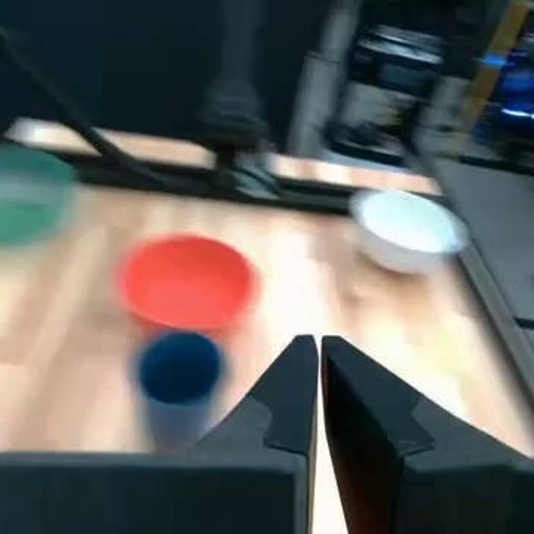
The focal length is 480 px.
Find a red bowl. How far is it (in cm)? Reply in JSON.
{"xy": [184, 275], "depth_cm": 58.3}
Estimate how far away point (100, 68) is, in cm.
134.5
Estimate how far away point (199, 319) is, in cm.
56.0
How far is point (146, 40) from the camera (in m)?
1.30
